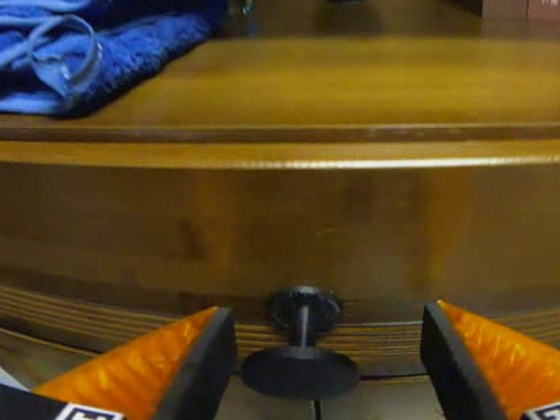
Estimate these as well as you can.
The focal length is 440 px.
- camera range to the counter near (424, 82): 15.3 cm.
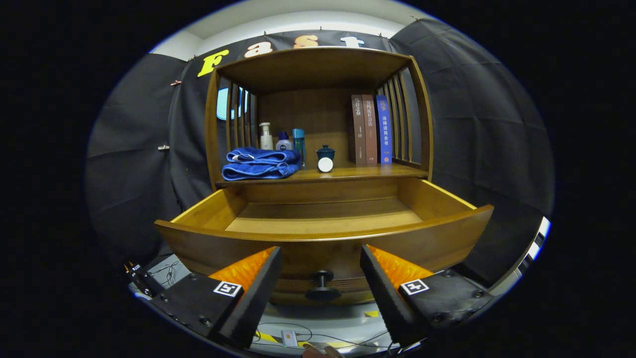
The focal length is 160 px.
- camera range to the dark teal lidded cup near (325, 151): 54.7 cm.
